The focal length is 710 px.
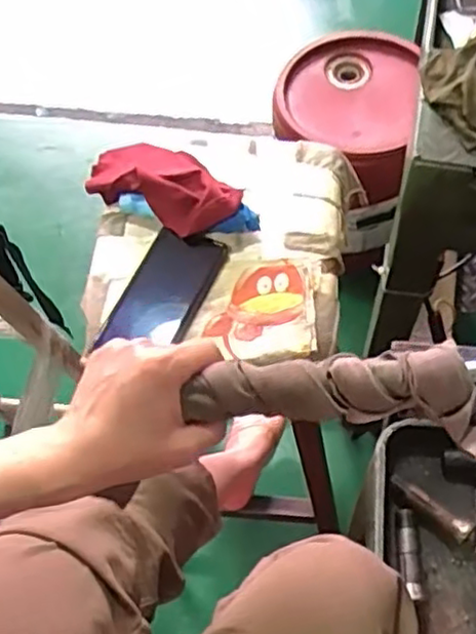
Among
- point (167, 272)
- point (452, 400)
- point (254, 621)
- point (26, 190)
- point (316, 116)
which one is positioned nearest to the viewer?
point (452, 400)

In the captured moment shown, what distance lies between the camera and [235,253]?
0.746 m

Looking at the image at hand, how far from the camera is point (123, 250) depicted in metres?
0.753

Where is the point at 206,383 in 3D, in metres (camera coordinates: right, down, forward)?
(-0.018, 0.039, 0.408)

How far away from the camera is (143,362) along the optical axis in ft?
1.298

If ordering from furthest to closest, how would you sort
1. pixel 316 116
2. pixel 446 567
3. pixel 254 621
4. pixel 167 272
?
pixel 316 116
pixel 167 272
pixel 446 567
pixel 254 621

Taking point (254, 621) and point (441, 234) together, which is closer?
point (254, 621)

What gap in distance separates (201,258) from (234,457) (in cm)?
35.8

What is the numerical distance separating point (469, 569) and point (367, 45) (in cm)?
100.7

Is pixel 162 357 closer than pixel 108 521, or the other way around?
pixel 162 357

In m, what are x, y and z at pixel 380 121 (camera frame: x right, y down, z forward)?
(0.264, -0.361, 1.337)

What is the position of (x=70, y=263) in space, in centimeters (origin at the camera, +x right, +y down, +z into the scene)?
(-37.4, -11.8, 160.4)

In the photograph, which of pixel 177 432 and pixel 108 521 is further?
pixel 108 521

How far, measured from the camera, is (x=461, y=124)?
746mm

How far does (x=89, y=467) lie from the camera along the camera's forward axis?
0.375 meters

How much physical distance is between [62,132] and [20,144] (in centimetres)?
11.3

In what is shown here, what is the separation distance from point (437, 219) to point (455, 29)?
279mm

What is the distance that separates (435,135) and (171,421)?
1.640ft

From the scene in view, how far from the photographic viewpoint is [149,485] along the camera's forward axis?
67.0 centimetres

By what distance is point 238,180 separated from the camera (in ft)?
2.587

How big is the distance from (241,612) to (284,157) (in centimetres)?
51.9

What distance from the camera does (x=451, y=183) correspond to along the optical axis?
2.478 ft

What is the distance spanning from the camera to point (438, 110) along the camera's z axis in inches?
30.23
